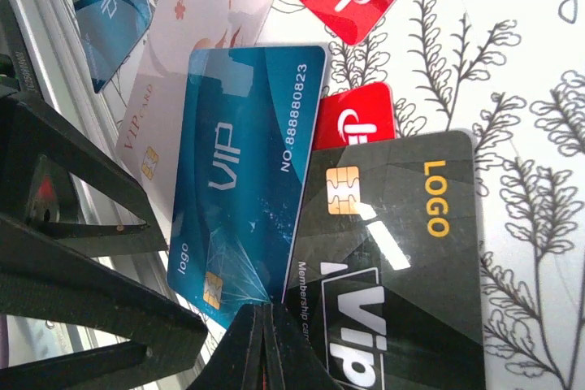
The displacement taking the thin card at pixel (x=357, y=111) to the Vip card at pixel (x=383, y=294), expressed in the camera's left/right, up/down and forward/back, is 5mm to the right, 41mm down and 2mm back.
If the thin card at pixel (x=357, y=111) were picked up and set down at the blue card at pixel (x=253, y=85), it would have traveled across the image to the left.
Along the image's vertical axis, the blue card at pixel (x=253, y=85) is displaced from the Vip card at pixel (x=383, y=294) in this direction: up.
